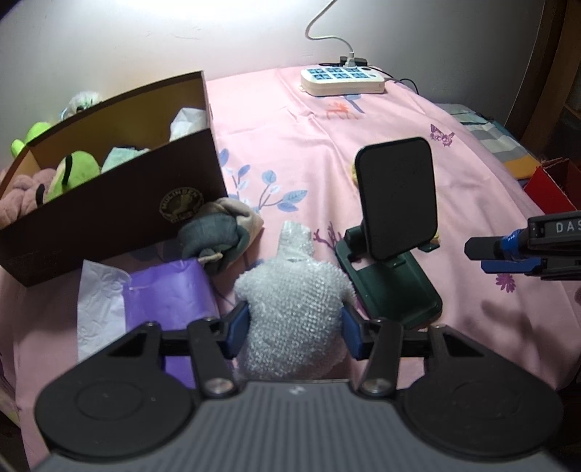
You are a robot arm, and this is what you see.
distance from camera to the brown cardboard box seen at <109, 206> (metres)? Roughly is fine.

0.20 m

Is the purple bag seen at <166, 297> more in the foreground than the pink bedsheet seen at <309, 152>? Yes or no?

Yes

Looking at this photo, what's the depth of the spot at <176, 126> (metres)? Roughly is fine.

0.32 m

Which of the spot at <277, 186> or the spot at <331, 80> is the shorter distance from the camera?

The spot at <277, 186>

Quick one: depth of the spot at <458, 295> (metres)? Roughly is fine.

0.23 m

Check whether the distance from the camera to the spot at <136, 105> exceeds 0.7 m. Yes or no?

No

